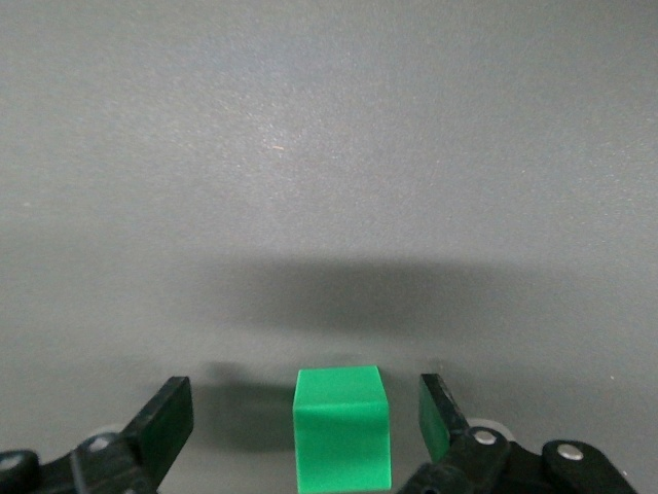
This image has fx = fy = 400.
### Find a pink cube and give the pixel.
No pink cube in view, so I can't say.

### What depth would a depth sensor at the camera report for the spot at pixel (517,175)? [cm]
I'd say 16.9 cm.

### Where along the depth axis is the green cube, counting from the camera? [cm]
Approximately 14.3 cm.

